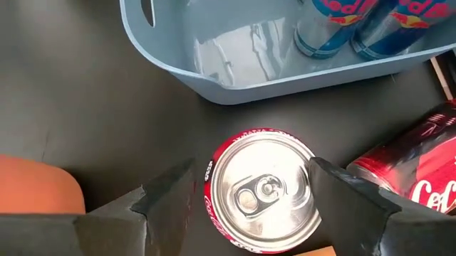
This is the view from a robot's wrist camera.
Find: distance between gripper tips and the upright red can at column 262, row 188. It measures 1.1 centimeters.
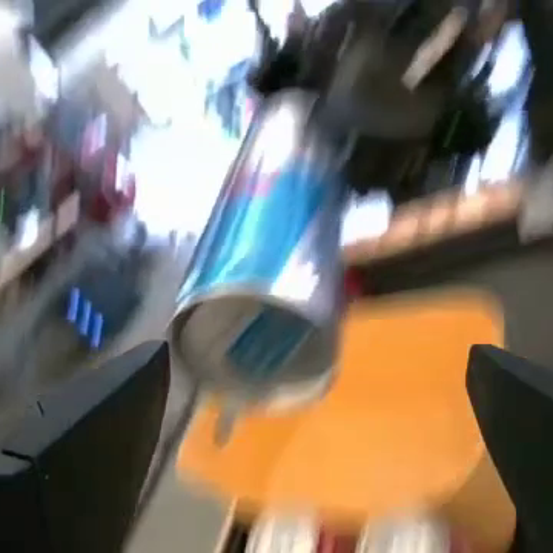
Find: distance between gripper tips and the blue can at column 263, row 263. It measures 4.4 centimeters.
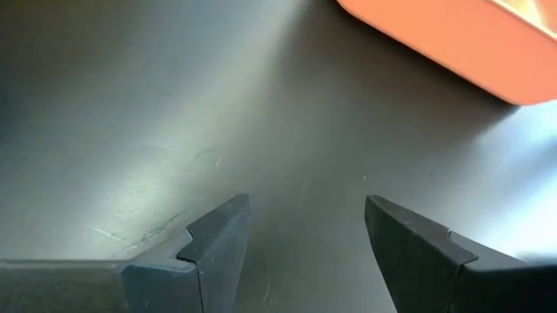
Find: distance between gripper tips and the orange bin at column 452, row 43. It measures 19.2 centimeters.
